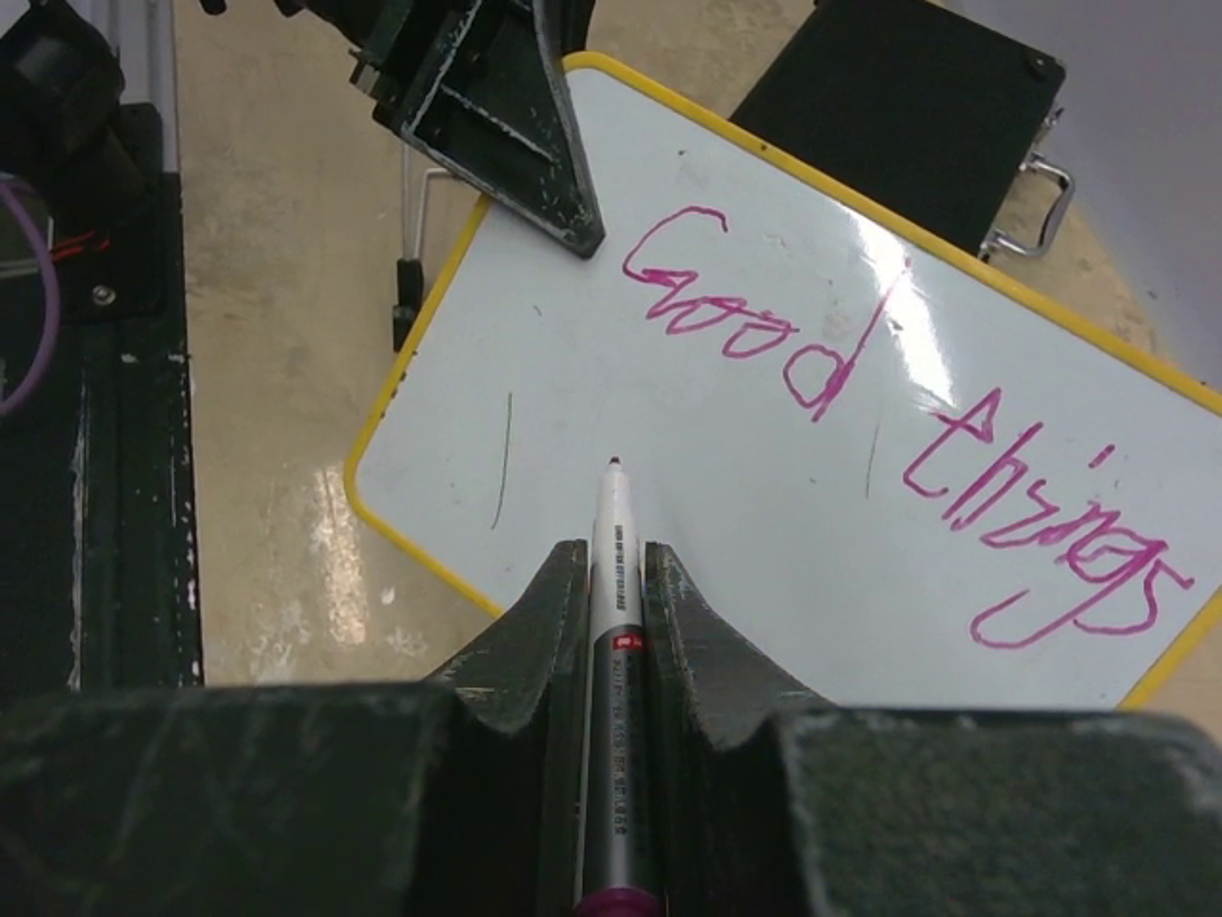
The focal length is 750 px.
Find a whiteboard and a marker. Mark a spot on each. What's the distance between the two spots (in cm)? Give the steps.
Whiteboard: pixel (948, 505), depth ≈ 26.0 cm
Marker: pixel (617, 868), depth ≈ 8.2 cm
Gap in the image plane ≈ 11.7 cm
Depth gap = 26.0 − 8.2 = 17.8 cm
Distance = √(gap in the image plane² + depth gap²) = √(11.7² + 17.8²) = 21.3 cm
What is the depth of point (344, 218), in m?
0.563
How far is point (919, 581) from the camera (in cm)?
26.4
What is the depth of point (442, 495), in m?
0.307
